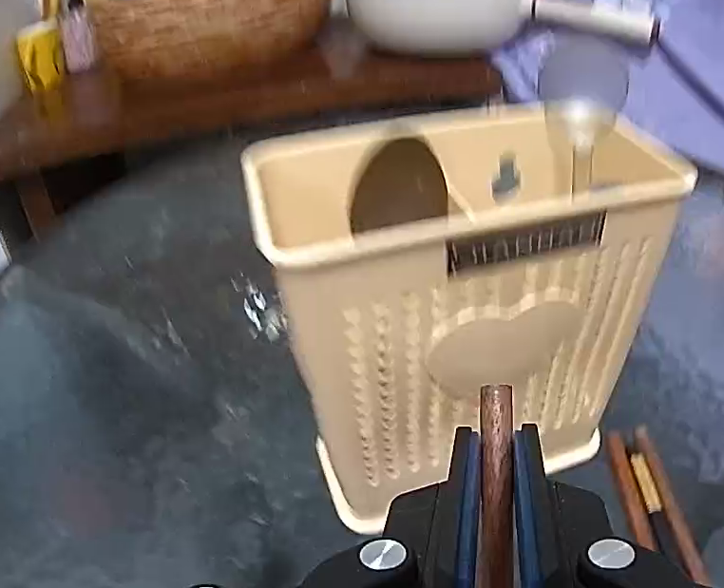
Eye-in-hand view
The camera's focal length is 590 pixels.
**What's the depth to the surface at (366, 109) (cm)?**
77.9cm

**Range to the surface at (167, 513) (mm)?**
266mm

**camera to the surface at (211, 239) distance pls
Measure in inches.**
17.9in

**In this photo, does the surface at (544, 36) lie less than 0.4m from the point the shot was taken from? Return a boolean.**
false

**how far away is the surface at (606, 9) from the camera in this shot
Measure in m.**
0.681m

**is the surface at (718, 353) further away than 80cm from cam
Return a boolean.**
false

